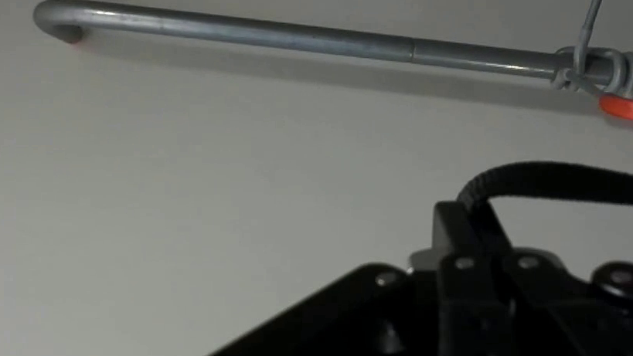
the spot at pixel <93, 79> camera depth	78.0 cm
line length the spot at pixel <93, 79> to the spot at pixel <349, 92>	33.9 cm
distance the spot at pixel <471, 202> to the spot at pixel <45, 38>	77.3 cm
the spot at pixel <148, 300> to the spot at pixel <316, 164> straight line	27.4 cm
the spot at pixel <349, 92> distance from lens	76.2 cm
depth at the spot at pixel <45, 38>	79.2 cm
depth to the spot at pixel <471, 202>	16.0 cm
